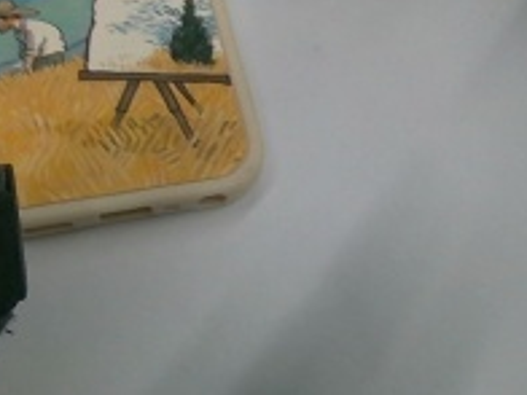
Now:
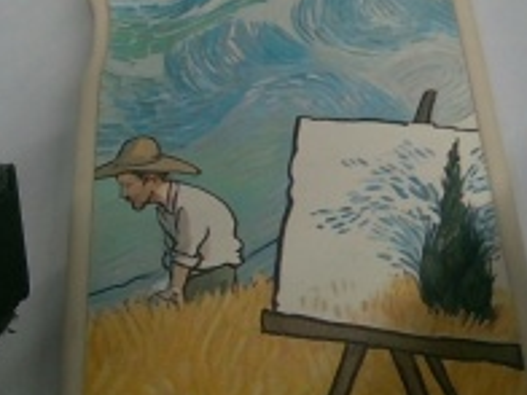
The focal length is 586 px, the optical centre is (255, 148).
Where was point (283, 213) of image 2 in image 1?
[89, 27]
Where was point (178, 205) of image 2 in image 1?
[27, 29]
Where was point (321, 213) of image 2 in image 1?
[112, 25]
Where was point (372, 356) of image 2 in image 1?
[143, 84]
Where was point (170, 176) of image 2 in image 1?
[21, 16]
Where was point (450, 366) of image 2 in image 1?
[188, 85]
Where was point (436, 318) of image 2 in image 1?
[180, 65]
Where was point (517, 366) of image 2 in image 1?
[227, 84]
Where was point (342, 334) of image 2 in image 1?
[125, 76]
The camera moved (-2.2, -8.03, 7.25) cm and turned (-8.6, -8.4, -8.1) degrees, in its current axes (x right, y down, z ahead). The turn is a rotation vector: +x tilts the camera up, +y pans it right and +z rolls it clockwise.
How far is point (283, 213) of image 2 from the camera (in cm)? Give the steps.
Same point in image 1: (89, 27)
Lens distortion: small
Corrected for the turn = (89, 27) rotated by (8.6, 8.4, 8.1) degrees = (198, -80)
Shift in y = -80 − 213 = -293 px
Pixels from centre = -80 − 148 = -228 px
Depth = (focal length × move down − pixels from centre × move ahead) ÷ shift = (586 × (-8.03) − (-228) × 7.25) ÷ (-293) = (-4705.58 − (-1653)) ÷ (-293) = -3052.58 ÷ (-293) = 10.4 cm
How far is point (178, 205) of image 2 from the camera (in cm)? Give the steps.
Same point in image 1: (27, 29)
Lens distortion: small
Corrected for the turn = (27, 29) rotated by (8.6, 8.4, 8.1) degrees = (138, -84)
Shift in y = -84 − 205 = -289 px
Pixels from centre = -84 − 148 = -232 px
Depth = (focal length × move down − pixels from centre × move ahead) ÷ shift = (586 × (-8.03) − (-232) × 7.25) ÷ (-289) = (-4705.58 − (-1682)) ÷ (-289) = -3023.58 ÷ (-289) = 10.5 cm
